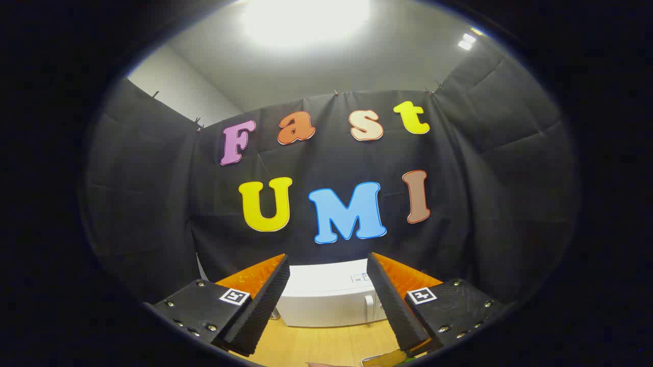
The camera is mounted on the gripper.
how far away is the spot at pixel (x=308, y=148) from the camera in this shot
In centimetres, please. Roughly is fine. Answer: Around 85cm.
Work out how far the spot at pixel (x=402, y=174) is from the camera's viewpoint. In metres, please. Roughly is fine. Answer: Around 0.78m.
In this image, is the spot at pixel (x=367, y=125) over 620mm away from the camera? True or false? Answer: True.
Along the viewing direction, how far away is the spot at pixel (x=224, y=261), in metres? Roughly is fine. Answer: Around 0.76m.
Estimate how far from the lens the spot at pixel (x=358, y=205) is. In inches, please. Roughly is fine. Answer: Around 30in.
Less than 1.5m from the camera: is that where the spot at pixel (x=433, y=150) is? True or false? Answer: True.
